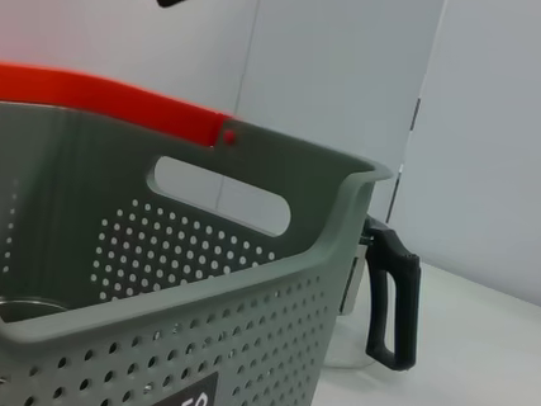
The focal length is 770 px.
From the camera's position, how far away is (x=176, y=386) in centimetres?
28.9

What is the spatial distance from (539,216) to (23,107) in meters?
0.67

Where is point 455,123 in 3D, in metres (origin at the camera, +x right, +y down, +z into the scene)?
(0.240, -0.103, 0.997)

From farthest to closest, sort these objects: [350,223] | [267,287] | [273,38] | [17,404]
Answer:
1. [273,38]
2. [350,223]
3. [267,287]
4. [17,404]

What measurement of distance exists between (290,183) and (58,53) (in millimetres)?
193

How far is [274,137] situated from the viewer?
46.9cm

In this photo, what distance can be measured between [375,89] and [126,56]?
0.41 metres

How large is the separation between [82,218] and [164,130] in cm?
8.6

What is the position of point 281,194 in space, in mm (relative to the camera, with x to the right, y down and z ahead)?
(7, -5, 469)

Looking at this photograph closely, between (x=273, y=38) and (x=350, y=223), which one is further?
(x=273, y=38)

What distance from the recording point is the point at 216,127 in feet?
1.62

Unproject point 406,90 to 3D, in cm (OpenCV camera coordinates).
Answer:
(17.3, -14.4, 98.6)

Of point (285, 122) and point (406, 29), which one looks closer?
point (285, 122)

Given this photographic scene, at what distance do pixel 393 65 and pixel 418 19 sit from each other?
6.9 cm

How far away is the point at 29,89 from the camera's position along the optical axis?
502 millimetres

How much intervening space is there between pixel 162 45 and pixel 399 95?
44.1 cm

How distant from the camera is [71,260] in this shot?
1.762ft

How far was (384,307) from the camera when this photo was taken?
24.39 inches

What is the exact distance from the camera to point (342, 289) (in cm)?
41.0

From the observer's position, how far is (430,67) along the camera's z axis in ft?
3.32

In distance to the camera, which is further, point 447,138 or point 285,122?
point 447,138

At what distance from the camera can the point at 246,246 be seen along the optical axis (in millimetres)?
487

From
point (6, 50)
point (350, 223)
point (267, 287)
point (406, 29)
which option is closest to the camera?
point (267, 287)
